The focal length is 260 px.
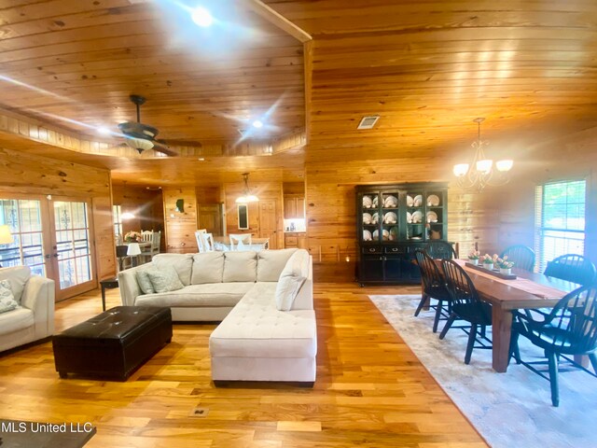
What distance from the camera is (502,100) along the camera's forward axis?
2.57 meters

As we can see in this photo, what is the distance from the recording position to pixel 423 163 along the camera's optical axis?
5.32 m

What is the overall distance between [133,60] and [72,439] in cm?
244

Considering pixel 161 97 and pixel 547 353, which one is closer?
pixel 547 353

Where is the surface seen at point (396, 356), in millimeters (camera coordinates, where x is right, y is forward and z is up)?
(1018, 2688, -1366)

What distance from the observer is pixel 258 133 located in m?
3.90

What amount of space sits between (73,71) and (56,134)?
210 centimetres

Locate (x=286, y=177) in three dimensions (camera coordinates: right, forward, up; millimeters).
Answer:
(-342, 7613, 1353)

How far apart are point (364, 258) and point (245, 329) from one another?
133 inches

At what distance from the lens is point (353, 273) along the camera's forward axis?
564 centimetres

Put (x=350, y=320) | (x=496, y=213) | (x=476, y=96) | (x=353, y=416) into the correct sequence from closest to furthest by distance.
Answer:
1. (x=353, y=416)
2. (x=476, y=96)
3. (x=350, y=320)
4. (x=496, y=213)

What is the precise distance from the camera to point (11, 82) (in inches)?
92.3

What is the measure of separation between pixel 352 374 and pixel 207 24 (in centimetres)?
291

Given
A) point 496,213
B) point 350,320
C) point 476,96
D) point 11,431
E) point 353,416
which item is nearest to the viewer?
point 11,431

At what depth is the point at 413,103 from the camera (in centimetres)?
262

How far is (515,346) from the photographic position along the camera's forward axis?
2.47 m

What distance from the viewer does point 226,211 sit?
8.55 metres

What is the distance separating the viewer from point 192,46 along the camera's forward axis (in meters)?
1.86

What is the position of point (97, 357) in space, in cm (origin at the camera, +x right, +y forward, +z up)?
(-179, 232, -119)

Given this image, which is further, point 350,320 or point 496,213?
point 496,213

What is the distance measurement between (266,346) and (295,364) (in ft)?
0.96

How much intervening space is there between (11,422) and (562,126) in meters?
5.80

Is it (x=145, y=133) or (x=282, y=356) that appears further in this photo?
(x=145, y=133)
